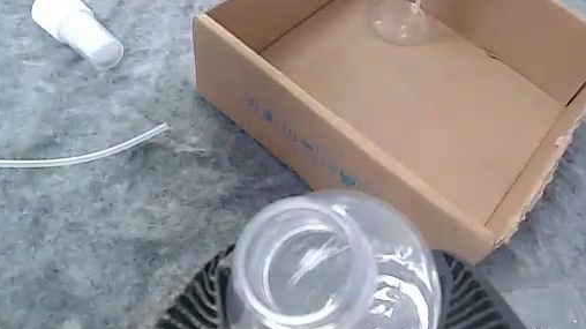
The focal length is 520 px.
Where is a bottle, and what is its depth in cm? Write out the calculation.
Position in the image: (335, 289)
Edge pixels: (227, 302), (440, 302)
Size in the image = 440 − 227 = 213 px
Actual size ≈ 4.7 cm
Depth = focal length × actual size ÷ size in the image = 520 × 4.7 ÷ 213 = 11.5 cm
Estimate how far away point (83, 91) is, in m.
0.282
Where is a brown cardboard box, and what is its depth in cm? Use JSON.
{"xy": [452, 127], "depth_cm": 31.7}
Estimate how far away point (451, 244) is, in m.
0.222
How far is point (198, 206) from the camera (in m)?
0.250
